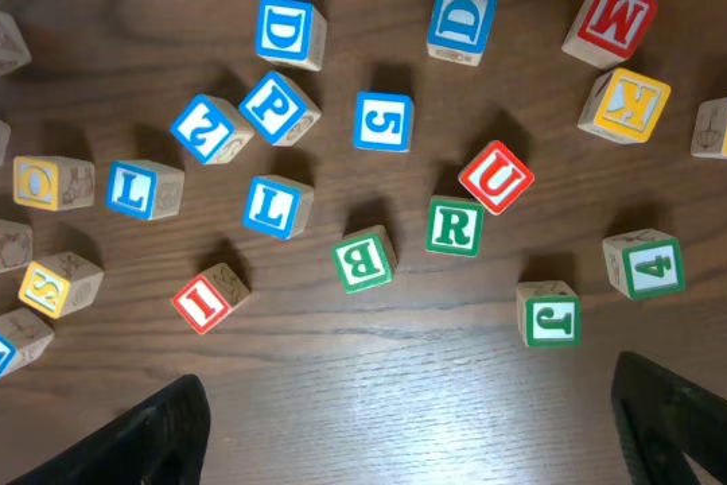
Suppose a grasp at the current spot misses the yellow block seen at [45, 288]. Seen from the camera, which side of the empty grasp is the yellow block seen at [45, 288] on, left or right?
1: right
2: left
2: left

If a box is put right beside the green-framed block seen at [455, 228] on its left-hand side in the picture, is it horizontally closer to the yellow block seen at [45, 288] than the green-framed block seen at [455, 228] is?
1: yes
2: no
1: yes

